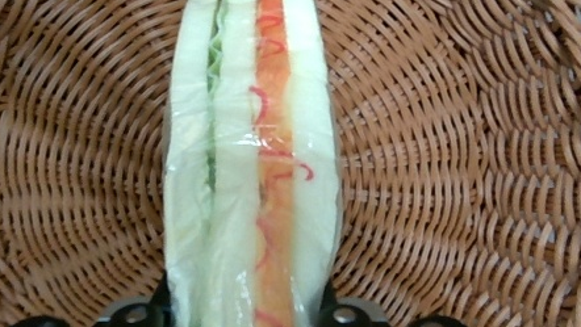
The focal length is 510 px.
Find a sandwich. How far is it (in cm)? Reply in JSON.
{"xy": [253, 222], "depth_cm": 13.8}
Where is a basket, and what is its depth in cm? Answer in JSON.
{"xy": [484, 118], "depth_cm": 21.9}
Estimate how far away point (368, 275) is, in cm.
22.7
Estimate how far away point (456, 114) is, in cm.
21.9
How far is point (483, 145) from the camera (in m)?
0.221
